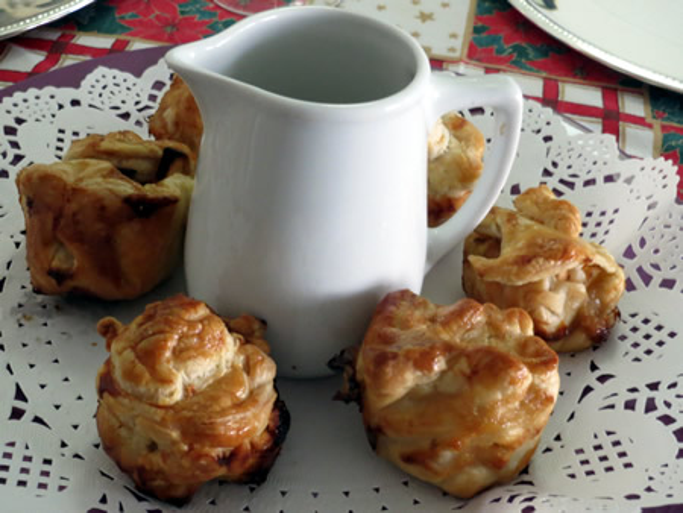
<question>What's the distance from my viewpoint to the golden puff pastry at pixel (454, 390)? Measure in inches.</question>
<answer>15.3</answer>
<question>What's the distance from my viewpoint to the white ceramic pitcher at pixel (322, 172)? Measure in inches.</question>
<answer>15.2</answer>
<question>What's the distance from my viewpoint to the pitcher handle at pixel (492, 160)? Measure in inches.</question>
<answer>17.0</answer>
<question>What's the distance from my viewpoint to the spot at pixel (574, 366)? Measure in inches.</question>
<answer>17.6</answer>
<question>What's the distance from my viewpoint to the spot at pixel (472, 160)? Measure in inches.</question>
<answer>18.8</answer>
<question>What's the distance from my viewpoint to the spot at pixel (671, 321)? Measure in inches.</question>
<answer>18.1</answer>
